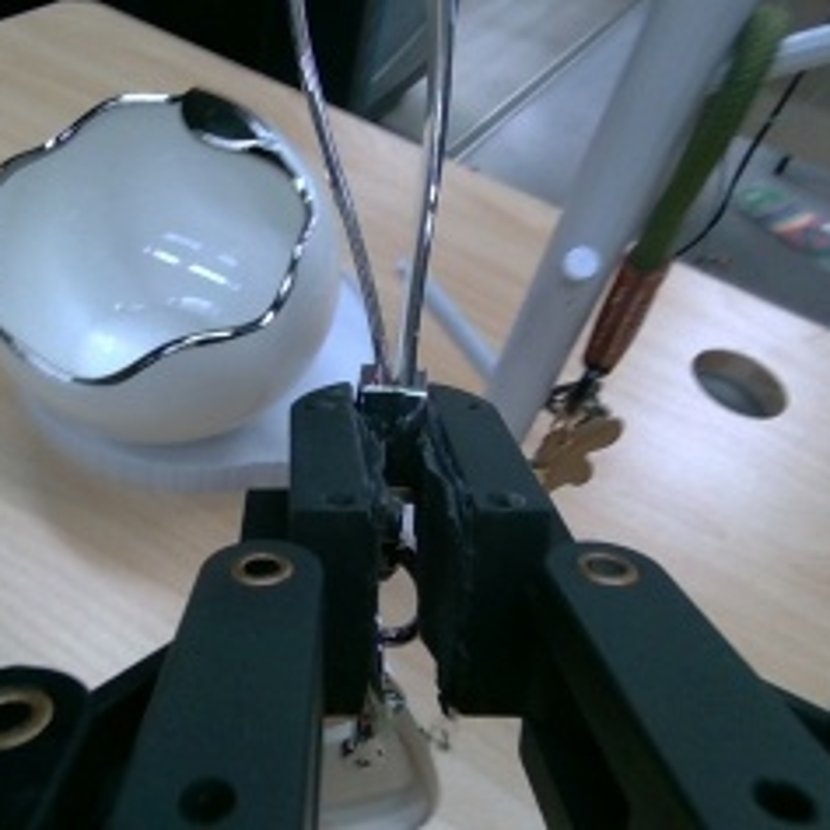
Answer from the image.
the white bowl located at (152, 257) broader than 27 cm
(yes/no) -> No.
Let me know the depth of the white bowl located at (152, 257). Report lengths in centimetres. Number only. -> 32.0
